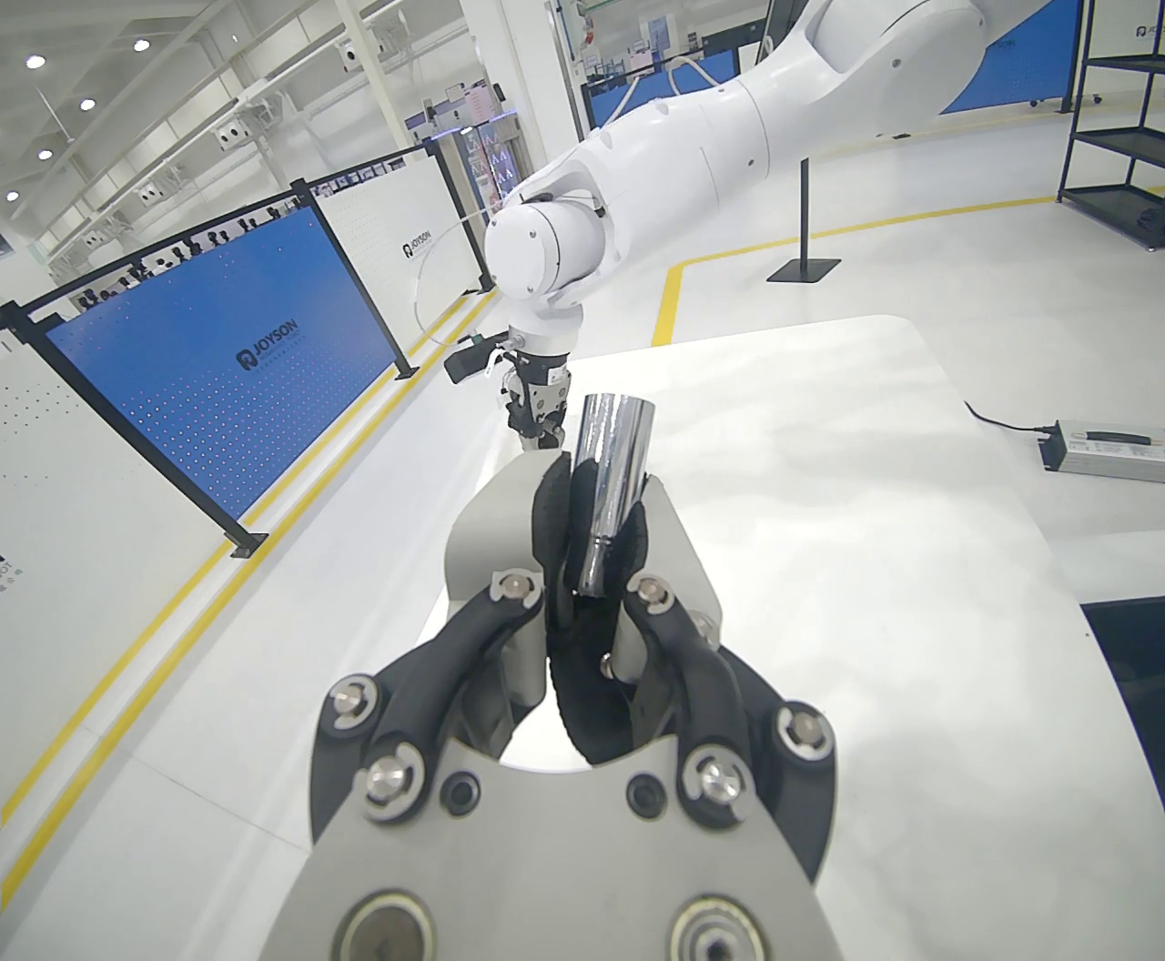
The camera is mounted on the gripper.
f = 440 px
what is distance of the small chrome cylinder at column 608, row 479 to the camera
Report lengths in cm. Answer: 10.8 cm
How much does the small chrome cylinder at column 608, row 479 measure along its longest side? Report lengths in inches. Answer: 2.0 in
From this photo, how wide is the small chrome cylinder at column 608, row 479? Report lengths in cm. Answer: 1.7 cm
